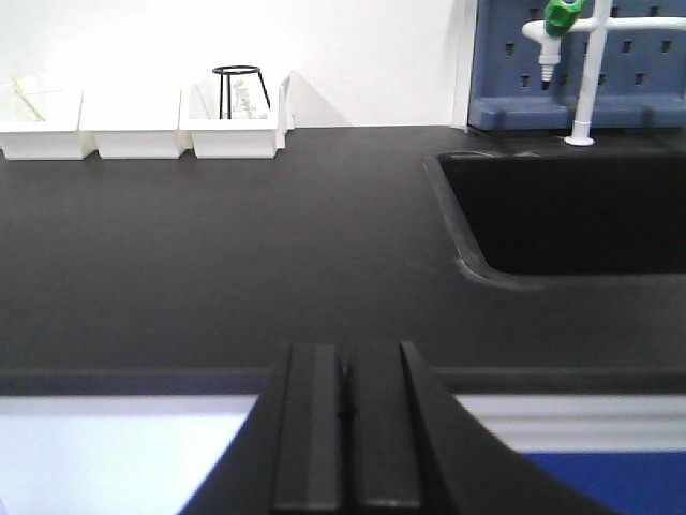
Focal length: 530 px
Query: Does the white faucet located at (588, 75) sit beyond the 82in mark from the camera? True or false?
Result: false
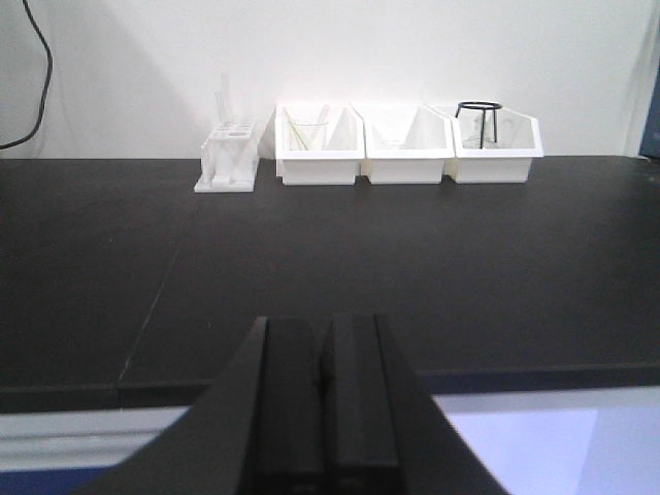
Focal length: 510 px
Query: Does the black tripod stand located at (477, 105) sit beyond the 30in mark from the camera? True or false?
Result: true
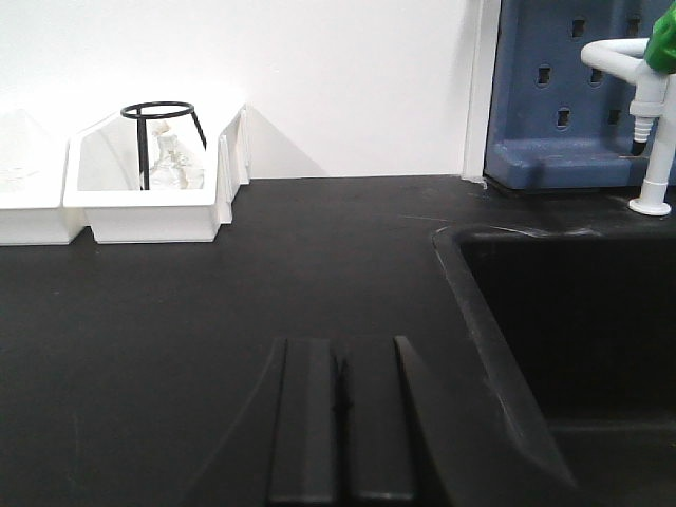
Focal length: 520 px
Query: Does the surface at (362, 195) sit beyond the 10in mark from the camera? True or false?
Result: true
